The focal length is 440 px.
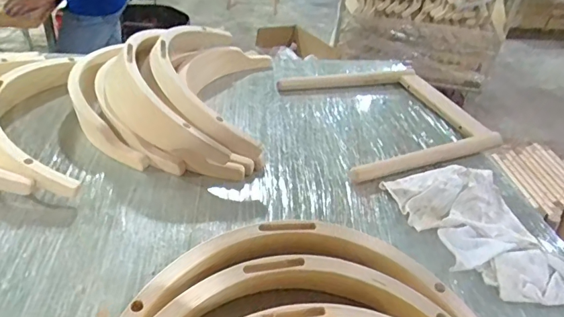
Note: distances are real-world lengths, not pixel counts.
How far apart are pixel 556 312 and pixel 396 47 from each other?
7.279 ft

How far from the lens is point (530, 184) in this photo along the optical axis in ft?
5.214

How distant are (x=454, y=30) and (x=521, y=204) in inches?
72.94

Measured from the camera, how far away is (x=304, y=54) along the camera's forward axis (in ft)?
8.090

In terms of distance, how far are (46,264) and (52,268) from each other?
0.048 feet

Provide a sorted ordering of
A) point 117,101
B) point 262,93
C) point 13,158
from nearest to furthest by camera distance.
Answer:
point 13,158 < point 117,101 < point 262,93

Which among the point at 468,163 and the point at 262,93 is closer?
the point at 468,163

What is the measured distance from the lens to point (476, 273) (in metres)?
0.751

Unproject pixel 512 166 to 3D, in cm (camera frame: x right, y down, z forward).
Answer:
(87.9, 2.9, 168.0)

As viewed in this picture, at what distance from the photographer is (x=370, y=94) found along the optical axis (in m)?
1.239

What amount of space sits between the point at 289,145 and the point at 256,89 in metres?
0.265

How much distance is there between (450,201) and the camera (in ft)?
2.778

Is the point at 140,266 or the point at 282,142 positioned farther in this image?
the point at 282,142

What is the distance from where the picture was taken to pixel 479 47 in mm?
2497

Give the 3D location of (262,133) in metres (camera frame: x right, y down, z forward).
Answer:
(-0.045, -0.057, 1.026)

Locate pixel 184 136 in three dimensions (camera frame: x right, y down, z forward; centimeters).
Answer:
(-18.3, -4.1, 83.1)

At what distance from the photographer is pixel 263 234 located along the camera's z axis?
0.645 meters

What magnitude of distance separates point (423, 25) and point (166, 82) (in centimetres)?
207.1

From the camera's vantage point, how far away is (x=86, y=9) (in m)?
1.735

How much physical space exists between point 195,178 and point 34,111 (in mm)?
417

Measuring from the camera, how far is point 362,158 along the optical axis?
0.982m

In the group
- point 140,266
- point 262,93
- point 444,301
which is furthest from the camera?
point 262,93

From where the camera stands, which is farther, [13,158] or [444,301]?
[13,158]
